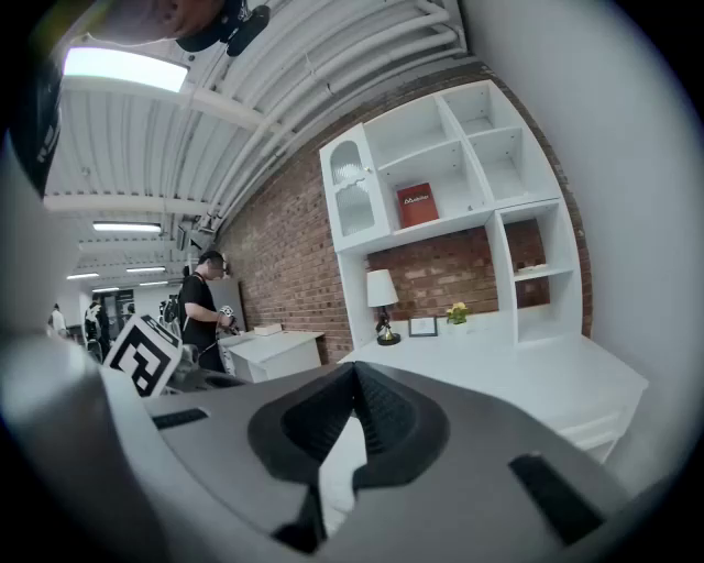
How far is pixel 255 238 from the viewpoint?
1949 millimetres

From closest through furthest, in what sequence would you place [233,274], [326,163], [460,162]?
[460,162] → [326,163] → [233,274]

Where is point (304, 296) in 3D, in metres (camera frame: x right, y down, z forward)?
(-0.453, 0.152, 1.476)

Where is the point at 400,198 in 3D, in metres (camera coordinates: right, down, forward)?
(0.243, -0.420, 0.790)

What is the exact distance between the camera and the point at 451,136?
0.58 meters

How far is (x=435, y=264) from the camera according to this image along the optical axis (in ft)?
2.84

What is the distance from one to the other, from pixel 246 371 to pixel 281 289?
865mm

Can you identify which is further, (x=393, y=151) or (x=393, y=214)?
(x=393, y=151)

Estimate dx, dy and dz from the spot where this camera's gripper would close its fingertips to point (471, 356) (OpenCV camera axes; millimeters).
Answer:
(433, 227, 391)

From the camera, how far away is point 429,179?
0.77 m

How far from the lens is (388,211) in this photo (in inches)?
27.48

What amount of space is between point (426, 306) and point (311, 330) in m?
1.02

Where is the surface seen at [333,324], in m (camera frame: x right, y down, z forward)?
(-0.160, 0.363, 1.301)

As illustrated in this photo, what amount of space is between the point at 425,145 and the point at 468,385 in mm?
1139

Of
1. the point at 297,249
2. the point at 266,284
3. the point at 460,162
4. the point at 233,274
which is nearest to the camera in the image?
the point at 460,162

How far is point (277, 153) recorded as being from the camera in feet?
4.54

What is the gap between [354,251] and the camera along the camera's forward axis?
0.88 metres

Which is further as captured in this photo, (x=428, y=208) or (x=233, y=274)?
(x=233, y=274)

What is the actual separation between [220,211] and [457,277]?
3143 mm

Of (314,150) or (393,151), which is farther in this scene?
(314,150)

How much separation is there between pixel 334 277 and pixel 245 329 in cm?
200.0

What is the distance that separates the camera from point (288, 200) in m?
1.53

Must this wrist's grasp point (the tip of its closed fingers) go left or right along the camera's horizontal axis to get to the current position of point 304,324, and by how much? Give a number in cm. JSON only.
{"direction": "left", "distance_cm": 46.3}

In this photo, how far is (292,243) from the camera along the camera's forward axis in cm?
152.2

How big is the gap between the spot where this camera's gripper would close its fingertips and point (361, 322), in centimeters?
80.2

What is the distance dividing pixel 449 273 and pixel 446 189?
444mm

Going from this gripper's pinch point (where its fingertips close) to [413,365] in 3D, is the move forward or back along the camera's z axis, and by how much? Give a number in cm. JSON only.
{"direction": "forward", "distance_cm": 44.9}
